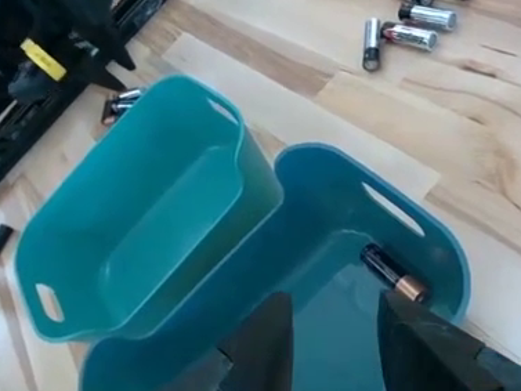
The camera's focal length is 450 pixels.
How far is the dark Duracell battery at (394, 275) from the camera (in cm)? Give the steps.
Real size ~ 5.1 cm
Endpoints: (363, 248), (424, 301)
Apparent size = sqrt((424 - 363)**2 + (301 - 248)**2) = 81 px
Distance = focal length * real size / apparent size = 450 * 5.1 / 81 = 28.3 cm
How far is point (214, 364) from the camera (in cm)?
6.9
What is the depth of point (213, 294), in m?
0.29
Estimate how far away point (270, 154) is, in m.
0.39
